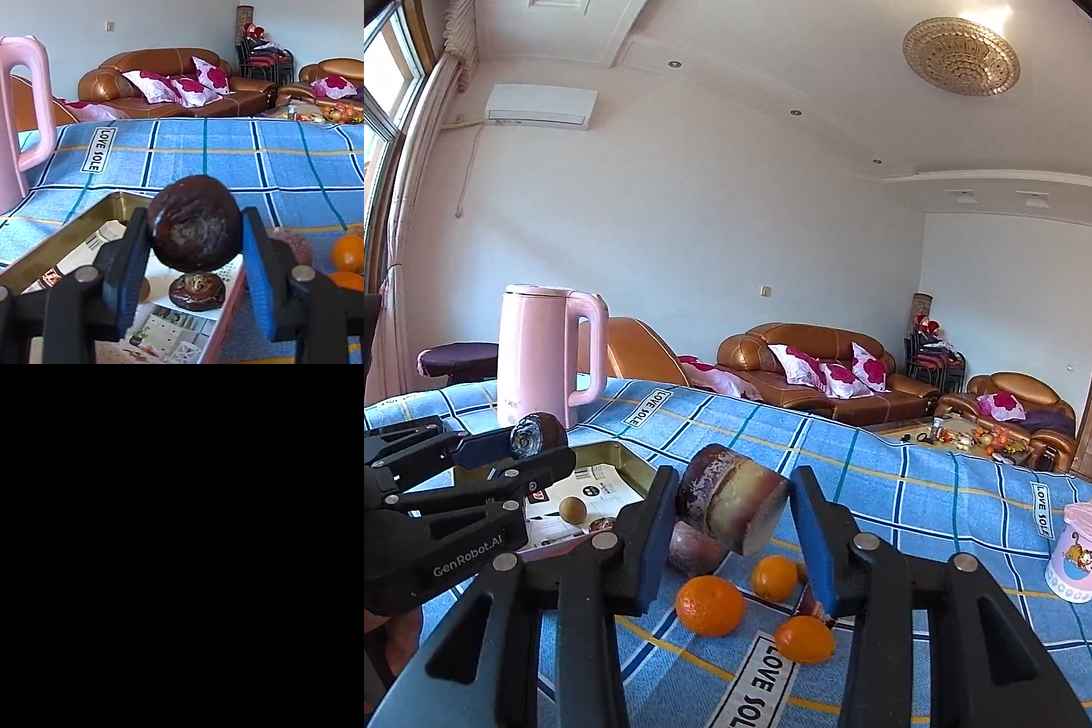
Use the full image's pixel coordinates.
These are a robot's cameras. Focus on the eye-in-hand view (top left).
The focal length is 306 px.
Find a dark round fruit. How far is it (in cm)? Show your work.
Pixel: (194, 229)
Endpoints: (186, 177), (205, 272)
Size in the image = √((205 - 186)² + (272 - 177)²) = 97 px
Real size ≈ 3.6 cm
Depth = focal length · real size / size in the image = 306 · 3.6 / 97 = 11.4 cm
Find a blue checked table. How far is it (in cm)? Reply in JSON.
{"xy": [304, 167], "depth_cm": 41.2}
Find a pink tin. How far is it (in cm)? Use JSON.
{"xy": [204, 362], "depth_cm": 12.4}
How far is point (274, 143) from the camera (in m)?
0.453
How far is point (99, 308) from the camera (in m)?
0.068
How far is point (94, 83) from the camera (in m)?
2.386
